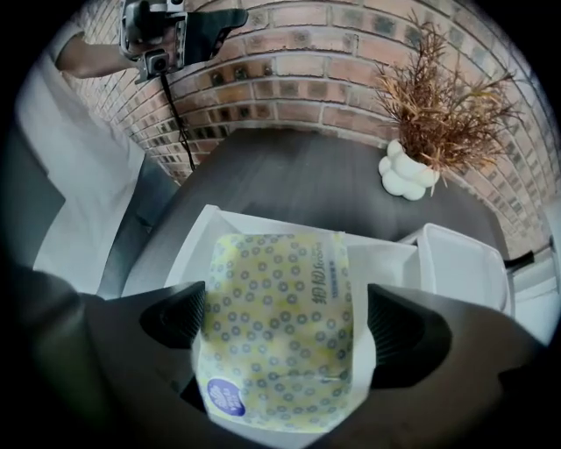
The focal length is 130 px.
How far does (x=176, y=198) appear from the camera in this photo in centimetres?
25.7

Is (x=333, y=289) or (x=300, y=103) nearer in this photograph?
(x=333, y=289)

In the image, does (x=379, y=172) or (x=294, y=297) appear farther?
(x=379, y=172)

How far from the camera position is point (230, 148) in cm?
31.3

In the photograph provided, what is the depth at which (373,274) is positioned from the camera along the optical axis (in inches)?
5.19

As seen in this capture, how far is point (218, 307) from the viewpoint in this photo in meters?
0.084

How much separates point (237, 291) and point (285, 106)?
1.409 feet

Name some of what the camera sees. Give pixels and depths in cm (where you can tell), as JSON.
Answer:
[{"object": "box", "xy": [387, 255]}, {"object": "yellow dotted tissue pack", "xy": [276, 290], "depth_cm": 8.9}]

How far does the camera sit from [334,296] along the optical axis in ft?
0.268

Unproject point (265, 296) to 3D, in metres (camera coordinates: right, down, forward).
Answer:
(-0.012, 0.054, 0.088)

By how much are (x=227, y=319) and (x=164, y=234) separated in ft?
0.812

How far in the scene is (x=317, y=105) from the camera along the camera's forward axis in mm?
273

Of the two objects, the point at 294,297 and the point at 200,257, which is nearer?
the point at 294,297

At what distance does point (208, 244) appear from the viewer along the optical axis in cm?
12.9

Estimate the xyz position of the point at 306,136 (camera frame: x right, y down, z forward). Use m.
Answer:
(0.062, -0.218, 0.297)

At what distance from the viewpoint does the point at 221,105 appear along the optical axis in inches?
12.56

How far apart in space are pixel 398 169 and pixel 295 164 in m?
0.192

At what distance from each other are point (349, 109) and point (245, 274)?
415 mm
